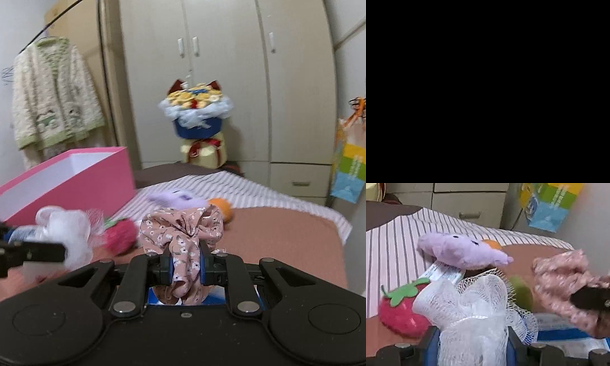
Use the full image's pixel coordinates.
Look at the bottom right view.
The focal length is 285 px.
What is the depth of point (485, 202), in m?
1.248
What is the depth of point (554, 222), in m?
0.869
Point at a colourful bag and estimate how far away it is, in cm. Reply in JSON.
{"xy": [548, 199], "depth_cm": 81.7}
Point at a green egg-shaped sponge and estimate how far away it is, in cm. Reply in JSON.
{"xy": [521, 291], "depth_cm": 32.2}
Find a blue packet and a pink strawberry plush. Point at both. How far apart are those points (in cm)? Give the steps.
Blue packet: at (571, 340), depth ≈ 28.6 cm
Pink strawberry plush: at (399, 310), depth ≈ 26.8 cm
Difference in the image plane ≈ 18.2 cm
Depth difference = 28.6 - 26.8 = 1.8 cm
Distance = √(difference in the image plane² + depth difference²) = √(18.2² + 1.8²) = 18.3 cm
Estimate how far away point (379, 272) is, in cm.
36.1
